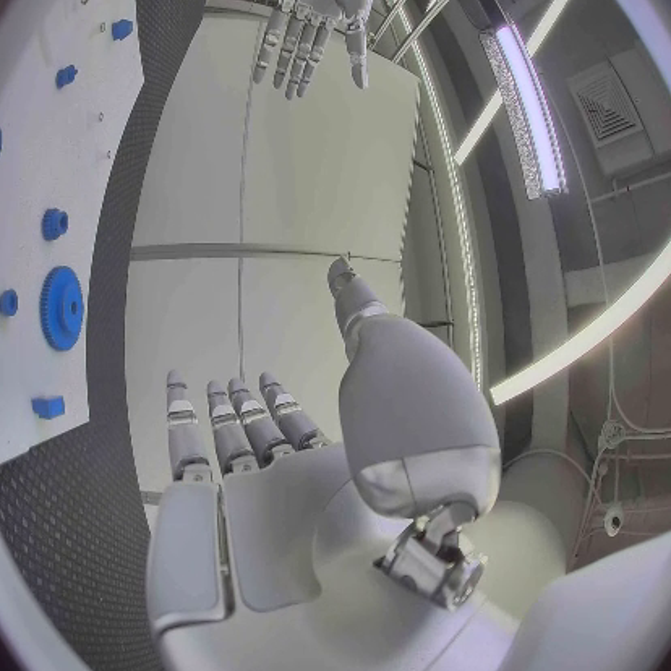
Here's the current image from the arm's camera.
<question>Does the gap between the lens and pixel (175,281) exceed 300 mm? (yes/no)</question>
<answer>yes</answer>
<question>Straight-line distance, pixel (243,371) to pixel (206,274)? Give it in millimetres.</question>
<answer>293 mm</answer>
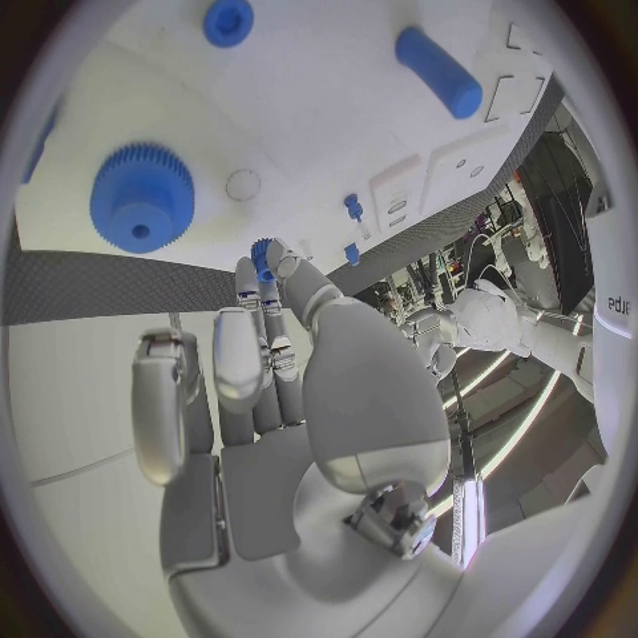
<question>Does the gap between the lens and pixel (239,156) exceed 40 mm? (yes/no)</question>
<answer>yes</answer>
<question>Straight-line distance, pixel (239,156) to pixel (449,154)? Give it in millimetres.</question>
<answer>189 mm</answer>
